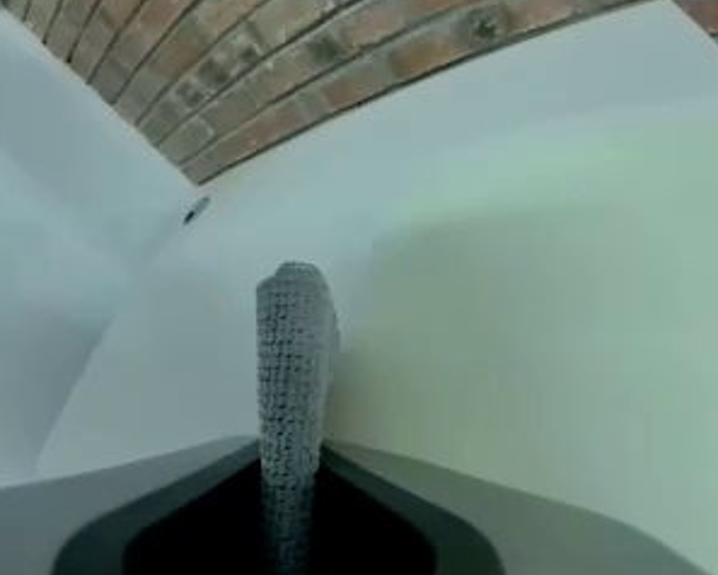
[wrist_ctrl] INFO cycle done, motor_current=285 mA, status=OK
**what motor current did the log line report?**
285 mA

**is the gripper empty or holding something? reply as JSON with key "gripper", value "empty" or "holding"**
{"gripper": "holding"}

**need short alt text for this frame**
A strip of grey woven fabric stands up between dark gripper jaws, in front of a smooth pale surface with brickwork at the top.

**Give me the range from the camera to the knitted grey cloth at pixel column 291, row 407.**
8.2 cm

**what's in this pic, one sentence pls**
A close view of a grey, coarsely woven piece of fabric at a dark gripper, with a smooth whitish surface behind it and rows of bricks along the top.

